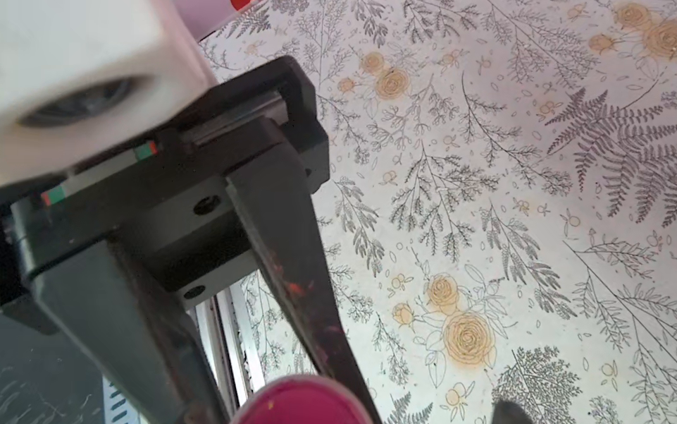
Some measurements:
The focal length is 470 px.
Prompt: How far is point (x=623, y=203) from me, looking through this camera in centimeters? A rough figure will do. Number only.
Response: 39

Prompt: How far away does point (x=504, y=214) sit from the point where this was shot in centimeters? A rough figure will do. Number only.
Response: 42

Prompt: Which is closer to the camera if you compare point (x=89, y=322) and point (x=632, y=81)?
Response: point (x=89, y=322)

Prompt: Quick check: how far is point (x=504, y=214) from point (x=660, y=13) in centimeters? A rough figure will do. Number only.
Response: 24

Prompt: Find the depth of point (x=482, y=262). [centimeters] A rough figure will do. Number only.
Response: 41

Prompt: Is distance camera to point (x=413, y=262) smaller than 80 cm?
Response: yes

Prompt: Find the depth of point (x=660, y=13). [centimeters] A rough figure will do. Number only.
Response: 43

